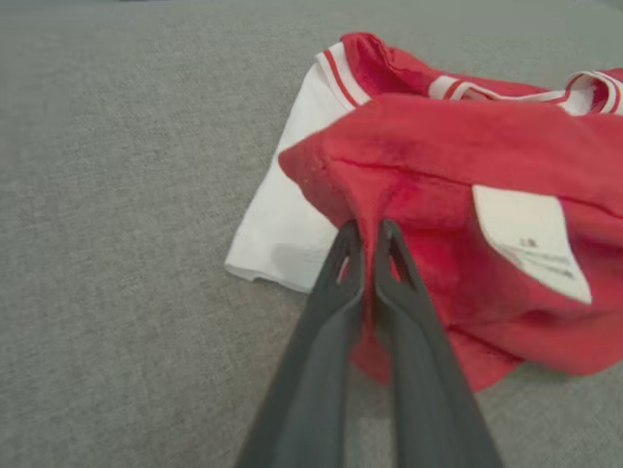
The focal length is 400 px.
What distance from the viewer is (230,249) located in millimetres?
159

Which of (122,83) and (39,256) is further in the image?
(122,83)

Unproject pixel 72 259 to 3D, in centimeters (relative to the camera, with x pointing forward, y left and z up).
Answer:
(15.4, 8.6, -0.9)

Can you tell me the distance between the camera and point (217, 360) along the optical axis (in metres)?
0.14

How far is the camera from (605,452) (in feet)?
0.49

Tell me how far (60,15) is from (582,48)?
419 millimetres

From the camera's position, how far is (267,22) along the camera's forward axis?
0.27 metres

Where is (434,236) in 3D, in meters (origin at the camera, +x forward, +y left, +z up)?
(0.112, -0.035, -0.001)

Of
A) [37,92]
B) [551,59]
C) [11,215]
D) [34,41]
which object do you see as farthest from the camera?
[551,59]

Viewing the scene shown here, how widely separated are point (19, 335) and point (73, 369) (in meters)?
0.02

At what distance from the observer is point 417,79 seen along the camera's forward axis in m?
0.20

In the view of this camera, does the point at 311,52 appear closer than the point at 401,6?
Yes

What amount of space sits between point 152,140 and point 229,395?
0.12 metres

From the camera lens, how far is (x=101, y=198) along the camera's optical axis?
0.553 feet

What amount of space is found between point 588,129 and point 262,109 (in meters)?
0.15

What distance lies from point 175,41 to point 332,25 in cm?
10.9

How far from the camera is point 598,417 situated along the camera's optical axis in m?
0.16

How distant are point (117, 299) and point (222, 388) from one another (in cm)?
4.9

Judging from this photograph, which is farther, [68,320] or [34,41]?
[34,41]

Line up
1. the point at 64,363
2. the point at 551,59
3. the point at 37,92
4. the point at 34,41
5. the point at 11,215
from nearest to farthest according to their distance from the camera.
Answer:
the point at 64,363
the point at 11,215
the point at 37,92
the point at 34,41
the point at 551,59

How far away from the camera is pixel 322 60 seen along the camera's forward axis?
202mm

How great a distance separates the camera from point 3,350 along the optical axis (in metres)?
0.14

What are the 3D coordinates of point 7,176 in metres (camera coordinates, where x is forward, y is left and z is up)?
(0.167, 0.120, 0.023)
